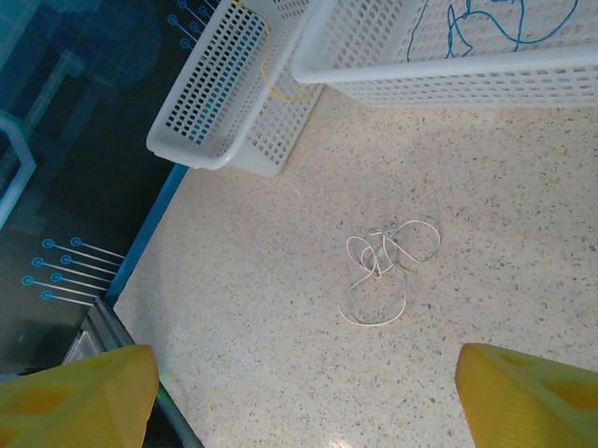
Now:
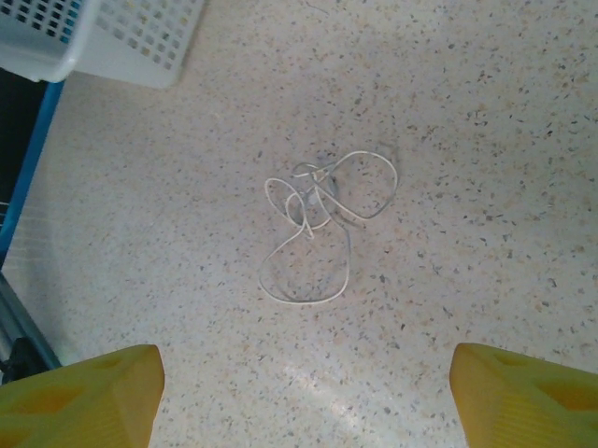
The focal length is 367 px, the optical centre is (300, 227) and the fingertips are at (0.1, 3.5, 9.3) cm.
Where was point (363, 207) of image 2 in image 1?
[416, 258]
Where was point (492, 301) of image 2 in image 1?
[506, 318]
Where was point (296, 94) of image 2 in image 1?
[369, 184]
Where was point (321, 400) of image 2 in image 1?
[383, 396]
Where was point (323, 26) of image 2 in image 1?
[389, 142]
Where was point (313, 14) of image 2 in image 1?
[383, 135]
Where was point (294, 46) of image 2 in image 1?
[369, 154]
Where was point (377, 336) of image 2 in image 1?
[425, 346]
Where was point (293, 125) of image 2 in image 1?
[367, 204]
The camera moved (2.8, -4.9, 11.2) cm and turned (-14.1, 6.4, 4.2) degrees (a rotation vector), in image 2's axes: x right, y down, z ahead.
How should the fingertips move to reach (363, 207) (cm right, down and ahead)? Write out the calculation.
In image 1: (416, 258)
Lens distortion: small
Without the rotation = (416, 258) rotated by (14.1, -6.4, -4.2) degrees = (372, 160)
Shift in y = 160 − 207 = -47 px
Pixels from centre = 160 − 227 = -67 px
Depth = (focal length × move down − pixels from centre × move ahead) / shift = (367 × (-4.9) − (-67) × 11.2) / (-47) = (-1798.3 − (-750.4)) / (-47) = -1047.9 / (-47) = 22.3 cm
Right of the camera = (x − centre x) × depth / focal length = (363 − 300) × 22.3 / 367 = 3.8 cm
Down from the camera = (y − centre y) × depth / focal length = (207 − 227) × 22.3 / 367 = -1.2 cm
From the fingertips = (right, down, depth) − fingertips = (3.8, -1.2, 22.3) − (0.1, 3.5, 9.3) = (3.7, -4.7, 13.0) cm
Between the fingers? no
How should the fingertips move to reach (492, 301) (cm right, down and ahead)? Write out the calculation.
In image 1: (506, 318)
Lens distortion: small
Without the rotation = (506, 318) rotated by (14.1, -6.4, -4.2) degrees = (453, 211)
Shift in y = 211 − 301 = -90 px
Pixels from centre = 211 − 227 = -16 px
Depth = (focal length × move down − pixels from centre × move ahead) / shift = (367 × (-4.9) − (-16) × 11.2) / (-90) = (-1798.3 − (-179.2)) / (-90) = -1619.1 / (-90) = 18.0 cm
Right of the camera = (x − centre x) × depth / focal length = (492 − 300) × 18.0 / 367 = 9.4 cm
Down from the camera = (y − centre y) × depth / focal length = (301 − 227) × 18.0 / 367 = 3.6 cm
From the fingertips = (right, down, depth) − fingertips = (9.4, 3.6, 18.0) − (0.1, 3.5, 9.3) = (9.3, 0.1, 8.7) cm
Between the fingers? no
